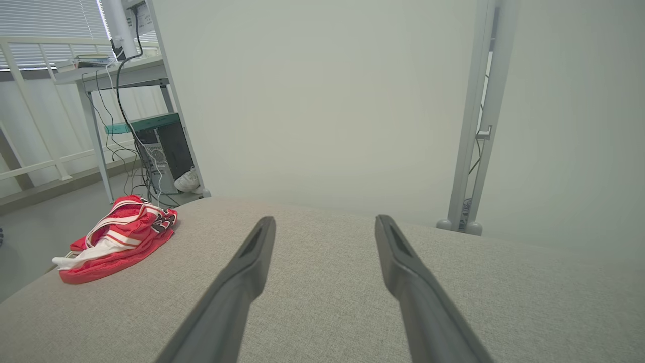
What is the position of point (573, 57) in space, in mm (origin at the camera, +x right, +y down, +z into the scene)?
(494, -284, 457)

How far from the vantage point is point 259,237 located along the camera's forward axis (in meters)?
0.092

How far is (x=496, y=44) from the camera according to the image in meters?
0.509

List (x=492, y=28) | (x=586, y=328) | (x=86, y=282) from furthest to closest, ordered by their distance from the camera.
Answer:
(x=492, y=28), (x=86, y=282), (x=586, y=328)

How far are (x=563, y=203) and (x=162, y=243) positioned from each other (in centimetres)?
87.2

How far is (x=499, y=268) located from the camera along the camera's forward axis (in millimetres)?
335

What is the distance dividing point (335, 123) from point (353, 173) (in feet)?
0.524

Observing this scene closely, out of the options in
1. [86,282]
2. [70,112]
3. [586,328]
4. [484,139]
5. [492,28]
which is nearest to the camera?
[586,328]

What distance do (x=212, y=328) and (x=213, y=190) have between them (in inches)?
44.15

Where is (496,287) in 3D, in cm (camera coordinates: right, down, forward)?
(21.5, 10.5, 30.1)

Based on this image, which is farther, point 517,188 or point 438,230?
point 517,188

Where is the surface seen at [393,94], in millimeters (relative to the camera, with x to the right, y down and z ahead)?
(183, -274, 629)

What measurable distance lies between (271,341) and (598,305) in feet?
1.206

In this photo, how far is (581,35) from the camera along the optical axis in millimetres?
438

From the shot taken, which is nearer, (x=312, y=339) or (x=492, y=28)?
(x=312, y=339)

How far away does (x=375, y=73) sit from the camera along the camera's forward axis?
24.68 inches

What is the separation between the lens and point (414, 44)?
566mm

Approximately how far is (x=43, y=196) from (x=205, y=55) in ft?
7.555

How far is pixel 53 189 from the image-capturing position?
2032 millimetres

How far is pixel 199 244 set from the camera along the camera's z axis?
0.440 metres

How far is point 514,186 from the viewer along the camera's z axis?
0.602 meters

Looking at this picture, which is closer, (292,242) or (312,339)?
(312,339)

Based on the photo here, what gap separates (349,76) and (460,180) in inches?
15.78
